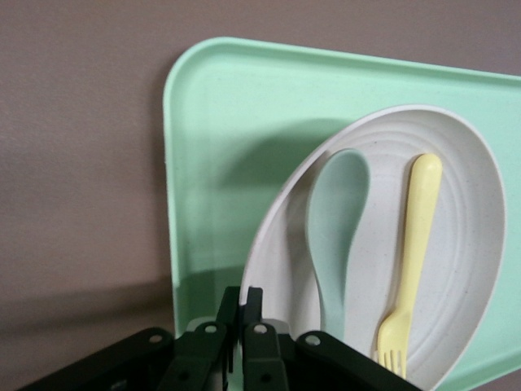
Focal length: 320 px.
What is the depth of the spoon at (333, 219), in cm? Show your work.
Real span ≈ 8.0 cm
Endpoints: (319, 303), (345, 150)
Span in the image = √((345 − 319)² + (303 − 150)²) = 155 px
Distance from the camera = focal length × real span ÷ span in the image = 320 × 8.0 ÷ 155 = 16.5 cm
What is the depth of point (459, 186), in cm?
20.2
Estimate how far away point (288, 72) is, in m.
0.185
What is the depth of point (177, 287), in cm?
16.7
